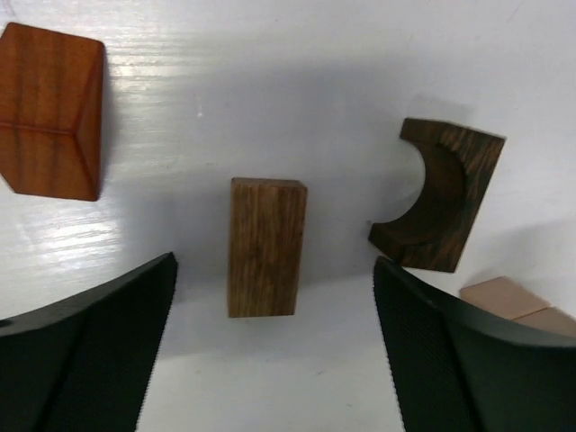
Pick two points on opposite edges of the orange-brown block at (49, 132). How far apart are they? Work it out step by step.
Real size ≈ 5.7 cm
Edges: (47, 196), (53, 31)
Apparent size = sqrt((53 - 47)^2 + (196 - 31)^2) = 165 px
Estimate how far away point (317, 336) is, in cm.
18.2
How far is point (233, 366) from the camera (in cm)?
17.7
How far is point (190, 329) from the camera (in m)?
0.165
